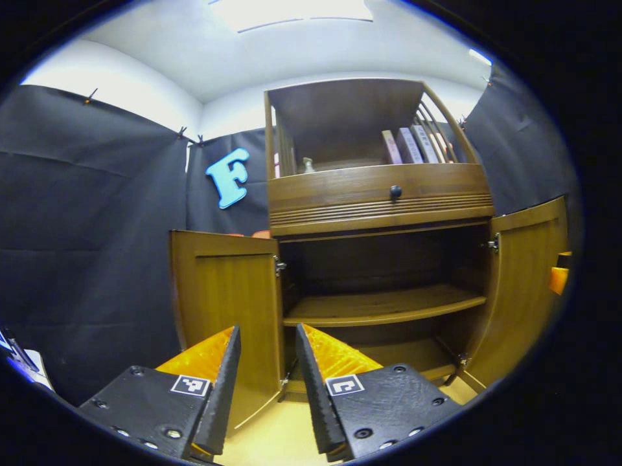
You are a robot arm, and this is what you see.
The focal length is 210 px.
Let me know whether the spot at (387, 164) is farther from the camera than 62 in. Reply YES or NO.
NO

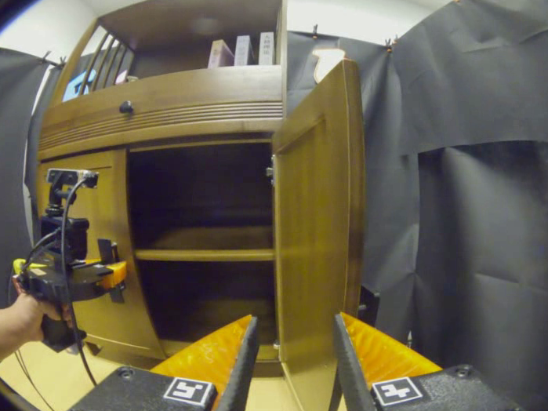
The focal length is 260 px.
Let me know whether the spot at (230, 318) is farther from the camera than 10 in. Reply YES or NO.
YES

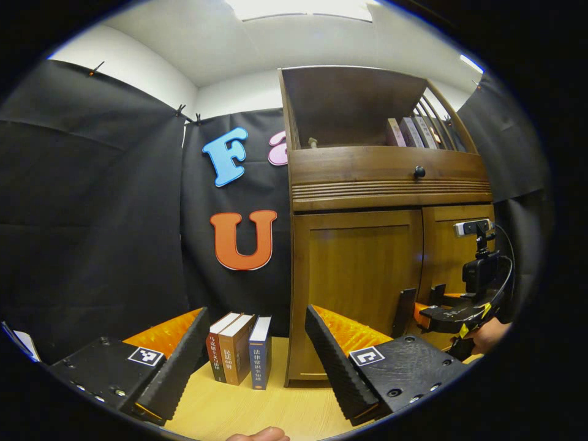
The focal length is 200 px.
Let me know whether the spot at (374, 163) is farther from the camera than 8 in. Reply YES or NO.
YES

